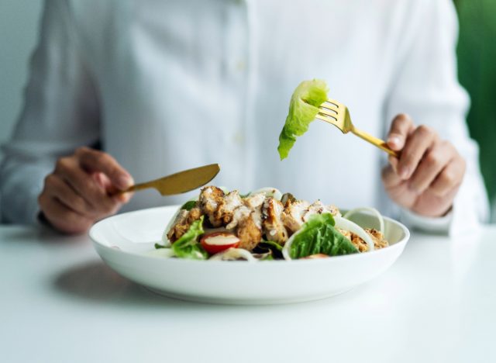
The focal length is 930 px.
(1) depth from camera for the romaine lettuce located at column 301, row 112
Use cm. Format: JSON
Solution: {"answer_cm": 79.6}
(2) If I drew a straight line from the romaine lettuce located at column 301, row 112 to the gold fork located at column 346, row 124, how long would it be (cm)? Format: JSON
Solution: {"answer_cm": 7.3}
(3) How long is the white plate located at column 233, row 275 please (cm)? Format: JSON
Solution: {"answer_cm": 21.8}
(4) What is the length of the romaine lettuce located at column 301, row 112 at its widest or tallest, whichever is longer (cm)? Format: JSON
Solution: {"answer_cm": 7.4}
